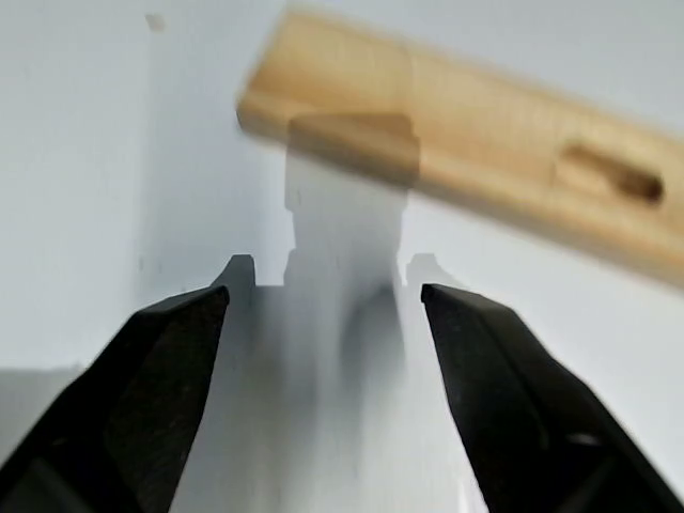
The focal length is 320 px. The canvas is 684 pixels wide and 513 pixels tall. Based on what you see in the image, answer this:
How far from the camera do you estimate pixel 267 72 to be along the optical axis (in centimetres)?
12.1

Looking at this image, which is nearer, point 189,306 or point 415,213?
point 189,306

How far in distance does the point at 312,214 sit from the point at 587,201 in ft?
0.324

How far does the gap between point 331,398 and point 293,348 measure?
0.83 inches

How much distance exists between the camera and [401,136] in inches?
4.64

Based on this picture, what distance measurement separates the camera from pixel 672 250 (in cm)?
11.2

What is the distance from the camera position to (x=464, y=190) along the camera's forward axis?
0.118m

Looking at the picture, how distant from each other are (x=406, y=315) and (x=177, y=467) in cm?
8.0

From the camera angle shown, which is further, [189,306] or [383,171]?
[383,171]

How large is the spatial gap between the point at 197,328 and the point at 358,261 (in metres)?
0.062

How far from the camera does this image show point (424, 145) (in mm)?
117

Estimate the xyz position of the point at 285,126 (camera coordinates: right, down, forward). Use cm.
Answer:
(-1.8, -5.5, 12.0)

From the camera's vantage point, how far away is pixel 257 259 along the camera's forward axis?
0.392 feet

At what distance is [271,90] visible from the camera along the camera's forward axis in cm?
11.9

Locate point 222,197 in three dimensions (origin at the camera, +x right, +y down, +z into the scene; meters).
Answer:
(-0.043, -0.029, 0.123)

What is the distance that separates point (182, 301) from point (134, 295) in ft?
0.162

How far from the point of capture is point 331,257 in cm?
12.1

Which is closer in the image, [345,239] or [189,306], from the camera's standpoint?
[189,306]

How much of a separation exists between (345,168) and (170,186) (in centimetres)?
6.7

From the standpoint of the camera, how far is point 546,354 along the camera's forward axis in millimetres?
61

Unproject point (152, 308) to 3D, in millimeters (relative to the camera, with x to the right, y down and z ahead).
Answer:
(-42, 8, 74)
